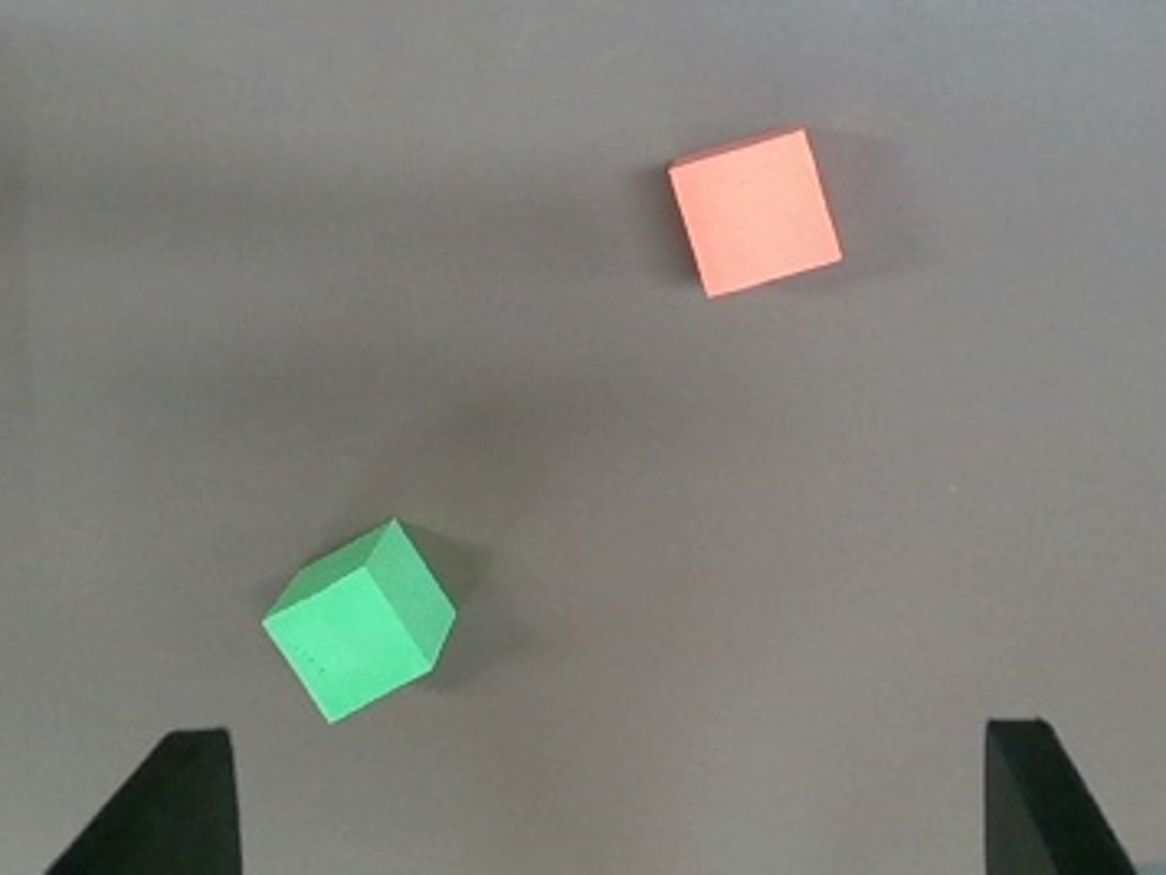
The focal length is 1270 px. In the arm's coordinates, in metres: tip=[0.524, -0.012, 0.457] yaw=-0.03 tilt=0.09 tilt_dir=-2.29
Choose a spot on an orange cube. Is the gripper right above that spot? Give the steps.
Orange cube: pixel (748, 194)
Spot straight below the gripper: (711, 252)
Gap right in the picture ~ 0.016 m
Gap up in the picture ~ 0.024 m
Picture right, in the arm's axes = (cos(yaw), sin(yaw)) = (cos(-0.03), sin(-0.03)) = (1.000, -0.030)
Picture up, in the arm's axes = (-sin(yaw), cos(yaw)) = (0.030, 1.000)
Move = gap right * picture right + gap up * picture up = 0.016 * (1.000, -0.030) + 0.024 * (0.030, 1.000) = (0.017, 0.024) m
Target = tip + move = (0.524, -0.012) + (0.017, 0.024) = (0.541, 0.012) m
Length of the move = sqrt(0.017**2 + 0.024**2) = 0.029 m
Lined up (within 0.02 m)? 0.029 >= 0.02, so no
